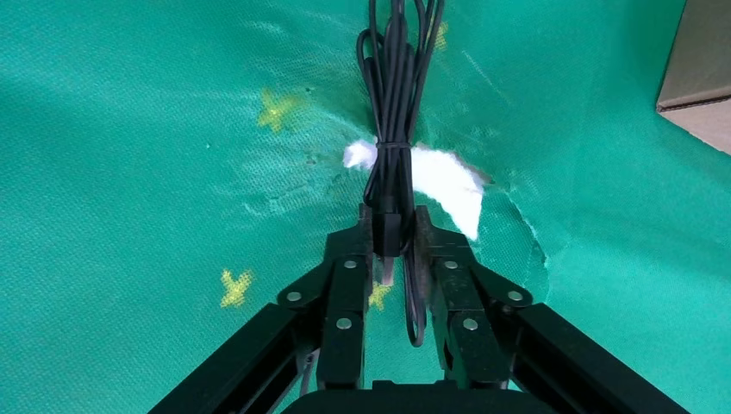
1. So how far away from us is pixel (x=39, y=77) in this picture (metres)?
I'd say 0.124 metres.
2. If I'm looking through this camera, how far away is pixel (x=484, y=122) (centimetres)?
I'd say 17.1 centimetres.
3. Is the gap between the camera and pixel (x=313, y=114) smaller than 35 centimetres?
Yes.
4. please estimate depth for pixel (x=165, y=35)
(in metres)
Roughly 0.133 metres from the viewpoint.
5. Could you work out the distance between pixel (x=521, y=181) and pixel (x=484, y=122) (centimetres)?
Roughly 3.4 centimetres in a straight line.
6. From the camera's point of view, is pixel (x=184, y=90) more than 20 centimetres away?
No.
